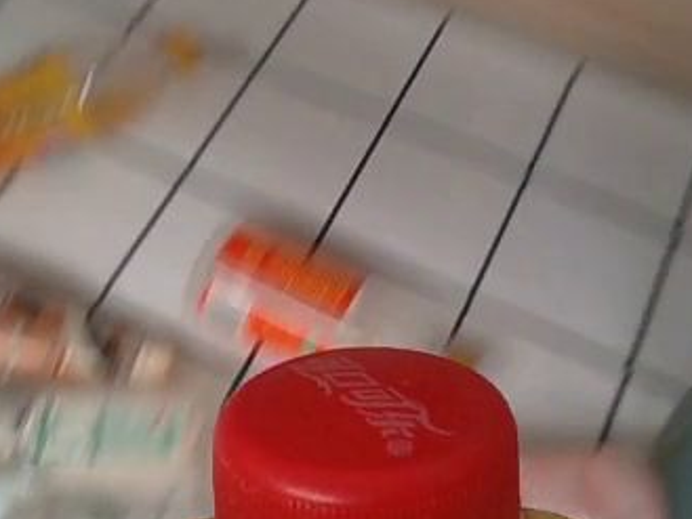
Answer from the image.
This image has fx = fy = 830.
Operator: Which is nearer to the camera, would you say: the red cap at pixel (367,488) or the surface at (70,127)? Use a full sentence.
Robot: In the depth comparison of the red cap at pixel (367,488) and the surface at (70,127), the closer one is the red cap at pixel (367,488).
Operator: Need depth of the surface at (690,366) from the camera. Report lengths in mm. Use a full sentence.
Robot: From the lens, the surface at (690,366) is about 480 mm away.
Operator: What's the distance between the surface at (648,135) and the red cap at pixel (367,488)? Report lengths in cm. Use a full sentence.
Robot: The segment joining the surface at (648,135) and the red cap at pixel (367,488) has a length of 53.5 cm.
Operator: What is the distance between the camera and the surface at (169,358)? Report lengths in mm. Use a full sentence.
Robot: Measured from the camera, the surface at (169,358) is 451 mm away.
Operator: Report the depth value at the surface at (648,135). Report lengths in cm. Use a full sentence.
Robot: From the lens, the surface at (648,135) is about 55.2 cm away.
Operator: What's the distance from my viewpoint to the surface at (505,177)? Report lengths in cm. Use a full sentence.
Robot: The surface at (505,177) is at a depth of 53.8 cm.
